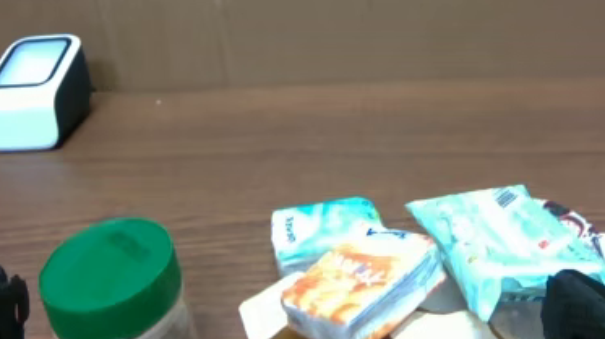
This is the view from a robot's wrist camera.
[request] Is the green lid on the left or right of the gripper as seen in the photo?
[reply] left
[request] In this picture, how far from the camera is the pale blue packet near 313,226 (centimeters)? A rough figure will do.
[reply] 35
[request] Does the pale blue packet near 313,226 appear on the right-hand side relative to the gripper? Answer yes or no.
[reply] Yes.
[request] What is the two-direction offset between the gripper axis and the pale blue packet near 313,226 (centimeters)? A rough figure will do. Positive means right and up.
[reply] [1, -15]
